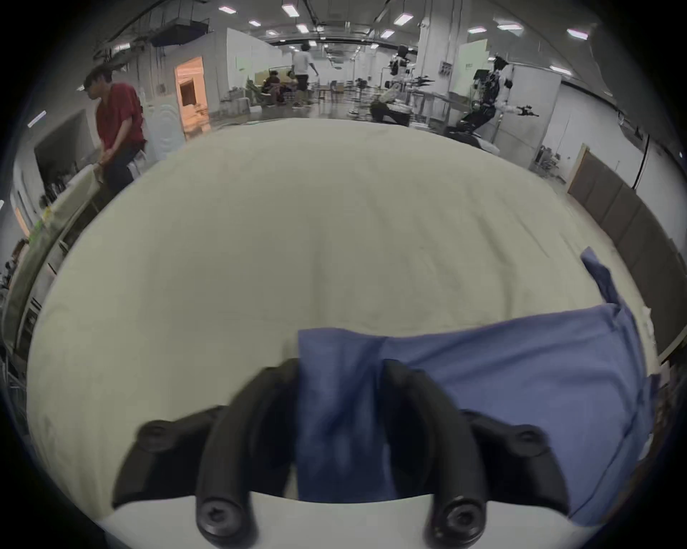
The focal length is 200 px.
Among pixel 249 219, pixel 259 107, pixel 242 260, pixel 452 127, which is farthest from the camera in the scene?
pixel 259 107

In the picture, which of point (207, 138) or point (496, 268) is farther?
point (207, 138)

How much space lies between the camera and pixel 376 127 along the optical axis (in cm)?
50.0

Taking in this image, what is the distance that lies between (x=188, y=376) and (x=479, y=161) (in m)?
0.678

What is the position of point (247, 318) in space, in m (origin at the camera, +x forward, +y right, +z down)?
(0.110, -0.057, 0.026)

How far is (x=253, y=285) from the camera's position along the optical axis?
12.5cm

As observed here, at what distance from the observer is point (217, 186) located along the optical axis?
0.216 metres

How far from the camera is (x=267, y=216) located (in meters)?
0.173

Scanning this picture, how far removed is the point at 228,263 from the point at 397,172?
24.6cm

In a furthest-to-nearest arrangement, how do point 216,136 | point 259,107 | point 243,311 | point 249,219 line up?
point 259,107, point 216,136, point 249,219, point 243,311

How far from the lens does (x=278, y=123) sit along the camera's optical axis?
506 mm

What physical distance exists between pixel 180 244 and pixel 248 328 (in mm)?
119

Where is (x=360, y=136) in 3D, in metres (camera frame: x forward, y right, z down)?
(0.396, 0.040, -0.319)

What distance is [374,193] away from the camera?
210 millimetres

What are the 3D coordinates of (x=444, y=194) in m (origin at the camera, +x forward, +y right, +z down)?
(0.229, 0.131, -0.104)

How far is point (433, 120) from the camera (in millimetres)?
3921

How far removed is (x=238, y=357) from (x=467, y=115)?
290.1 cm

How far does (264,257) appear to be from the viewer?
5.57 inches

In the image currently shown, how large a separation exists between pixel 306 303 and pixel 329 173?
19.1 cm

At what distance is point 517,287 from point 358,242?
15.0 cm

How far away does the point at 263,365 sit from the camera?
9.4 centimetres

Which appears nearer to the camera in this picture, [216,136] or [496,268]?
[496,268]
